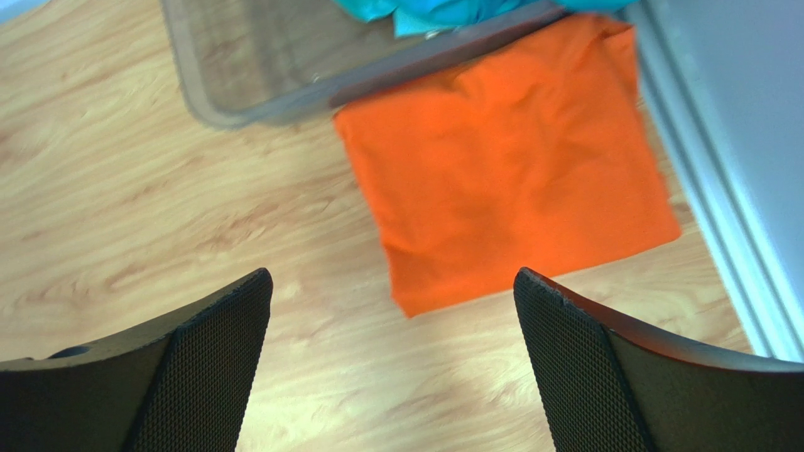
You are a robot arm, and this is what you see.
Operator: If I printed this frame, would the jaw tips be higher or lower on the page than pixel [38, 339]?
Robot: higher
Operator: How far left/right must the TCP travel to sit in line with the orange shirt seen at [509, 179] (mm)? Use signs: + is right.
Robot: +94
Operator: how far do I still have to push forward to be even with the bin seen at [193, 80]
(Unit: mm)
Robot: 212
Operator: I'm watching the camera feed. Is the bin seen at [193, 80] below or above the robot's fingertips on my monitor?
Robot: above
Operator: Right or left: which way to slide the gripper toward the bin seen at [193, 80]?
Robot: left
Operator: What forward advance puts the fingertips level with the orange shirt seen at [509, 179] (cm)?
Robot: 16.3
